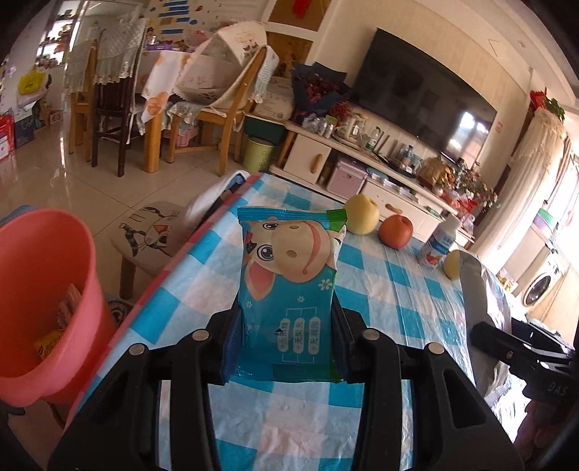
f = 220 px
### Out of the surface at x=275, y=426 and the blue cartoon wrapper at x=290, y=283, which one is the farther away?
The surface at x=275, y=426 is further away.

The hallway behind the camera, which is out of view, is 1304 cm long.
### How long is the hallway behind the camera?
The hallway behind the camera is 1304 cm long.

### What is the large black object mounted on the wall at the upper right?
A flat-screen TV

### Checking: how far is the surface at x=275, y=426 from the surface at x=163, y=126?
Just about 1.505 meters.

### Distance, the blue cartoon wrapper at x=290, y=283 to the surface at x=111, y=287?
Roughly 0.788 meters.

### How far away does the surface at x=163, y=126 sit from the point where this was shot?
1.117 meters, roughly.

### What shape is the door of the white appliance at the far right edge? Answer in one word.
Round

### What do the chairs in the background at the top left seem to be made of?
Wood

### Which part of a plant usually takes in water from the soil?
The roots

